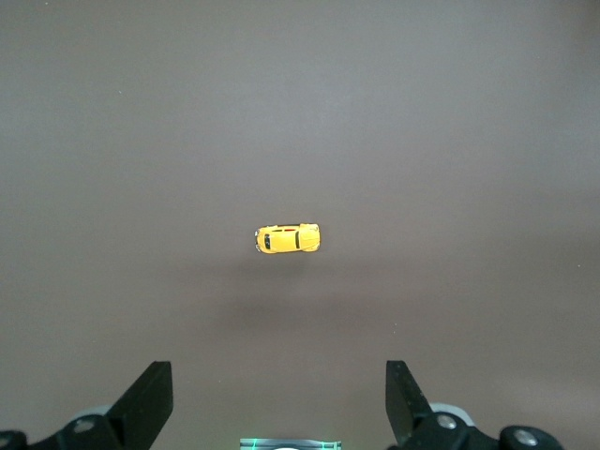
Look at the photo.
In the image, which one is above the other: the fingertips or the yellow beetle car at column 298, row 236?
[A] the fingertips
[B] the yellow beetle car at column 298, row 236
[B]

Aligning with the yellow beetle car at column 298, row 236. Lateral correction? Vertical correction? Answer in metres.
0.002 meters right, 0.011 meters up

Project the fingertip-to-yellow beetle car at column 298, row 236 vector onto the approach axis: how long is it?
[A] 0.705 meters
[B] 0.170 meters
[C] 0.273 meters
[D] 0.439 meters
[D]

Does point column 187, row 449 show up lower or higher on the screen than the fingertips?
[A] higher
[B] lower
[B]

